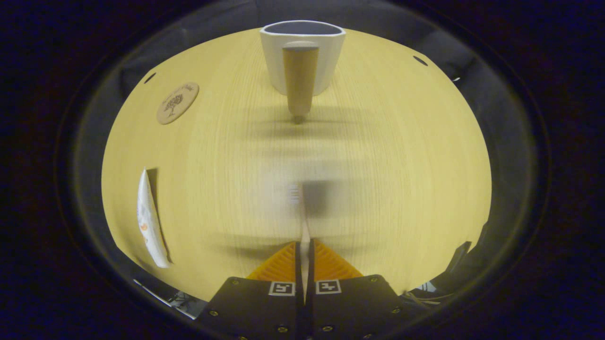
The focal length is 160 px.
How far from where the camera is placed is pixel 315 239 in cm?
13.9

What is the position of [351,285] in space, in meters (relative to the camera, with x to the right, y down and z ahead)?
(0.028, 0.072, 0.061)

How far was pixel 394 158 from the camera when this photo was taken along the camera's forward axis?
15.6cm

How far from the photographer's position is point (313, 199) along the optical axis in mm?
146

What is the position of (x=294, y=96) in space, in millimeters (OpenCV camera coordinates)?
(-7, -69, 105)

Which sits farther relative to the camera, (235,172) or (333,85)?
(333,85)

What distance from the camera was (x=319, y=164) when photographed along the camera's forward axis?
0.151 meters

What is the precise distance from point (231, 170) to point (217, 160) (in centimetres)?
2.4

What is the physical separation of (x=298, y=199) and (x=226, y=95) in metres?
0.176

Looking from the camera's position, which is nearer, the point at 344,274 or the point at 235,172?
the point at 344,274

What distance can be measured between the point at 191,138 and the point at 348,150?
0.190 m

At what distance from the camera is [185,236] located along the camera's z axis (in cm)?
13.0

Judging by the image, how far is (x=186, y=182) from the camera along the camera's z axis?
0.462 ft

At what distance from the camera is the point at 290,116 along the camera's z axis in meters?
0.158

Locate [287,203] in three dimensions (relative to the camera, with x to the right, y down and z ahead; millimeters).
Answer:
(-15, 32, 144)

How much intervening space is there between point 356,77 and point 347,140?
0.414 feet

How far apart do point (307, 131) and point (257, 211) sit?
106 mm

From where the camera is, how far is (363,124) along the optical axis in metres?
0.161

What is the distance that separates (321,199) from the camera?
0.146 m

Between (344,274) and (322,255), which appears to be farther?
(322,255)

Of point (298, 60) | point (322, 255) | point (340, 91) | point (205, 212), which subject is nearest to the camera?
point (298, 60)

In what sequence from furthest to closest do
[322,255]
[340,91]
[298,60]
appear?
[340,91] → [322,255] → [298,60]

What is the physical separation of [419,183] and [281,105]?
0.663ft
